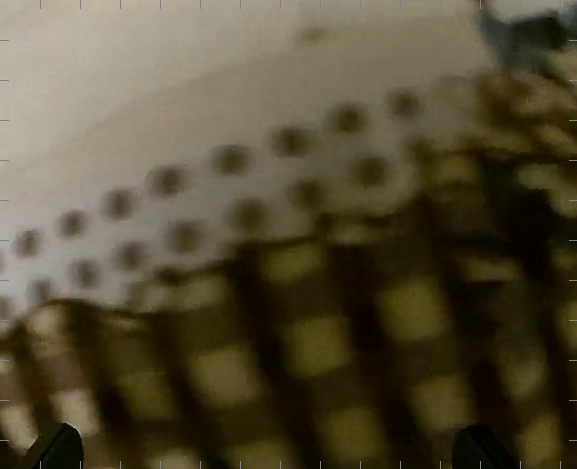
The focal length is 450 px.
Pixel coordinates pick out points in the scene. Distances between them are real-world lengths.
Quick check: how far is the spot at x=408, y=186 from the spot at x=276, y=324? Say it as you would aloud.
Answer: Six centimetres.
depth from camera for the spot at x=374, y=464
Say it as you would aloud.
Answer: Thirteen centimetres.
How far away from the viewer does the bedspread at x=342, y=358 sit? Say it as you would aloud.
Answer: Fourteen centimetres.
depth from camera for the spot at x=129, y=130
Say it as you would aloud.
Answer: Fifteen centimetres.
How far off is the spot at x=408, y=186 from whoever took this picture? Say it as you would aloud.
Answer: Fourteen centimetres.
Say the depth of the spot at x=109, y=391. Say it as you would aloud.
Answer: Fourteen centimetres.
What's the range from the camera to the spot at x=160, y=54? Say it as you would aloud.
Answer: Sixteen centimetres.
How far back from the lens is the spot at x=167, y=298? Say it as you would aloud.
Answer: Fourteen centimetres.
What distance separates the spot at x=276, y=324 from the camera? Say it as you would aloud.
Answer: Fourteen centimetres.
